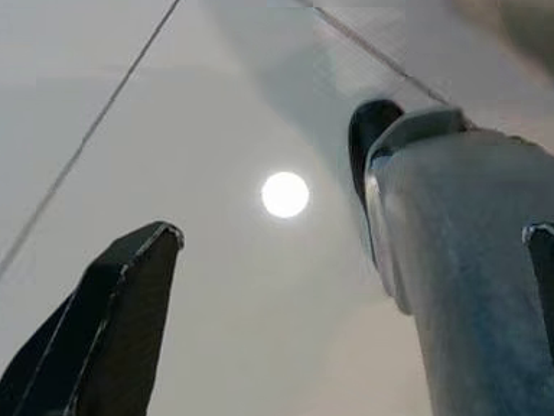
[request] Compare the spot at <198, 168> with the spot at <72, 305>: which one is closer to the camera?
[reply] Between the spot at <198, 168> and the spot at <72, 305>, the one closer to the camera is the spot at <72, 305>.
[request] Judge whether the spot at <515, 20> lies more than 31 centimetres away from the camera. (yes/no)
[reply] yes
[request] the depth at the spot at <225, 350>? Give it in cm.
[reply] From the viewpoint of this photo, the spot at <225, 350> is 69.6 centimetres away.
